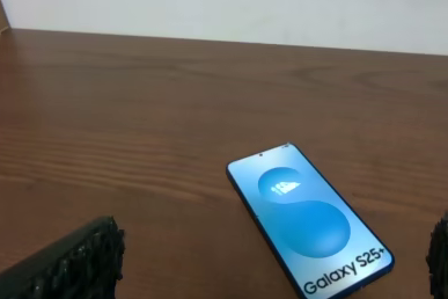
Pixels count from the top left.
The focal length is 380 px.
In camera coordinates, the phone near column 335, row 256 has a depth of 27.0cm.
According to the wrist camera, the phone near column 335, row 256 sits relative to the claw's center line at 14.5cm down.
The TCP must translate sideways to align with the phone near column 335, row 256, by 4.1cm right.
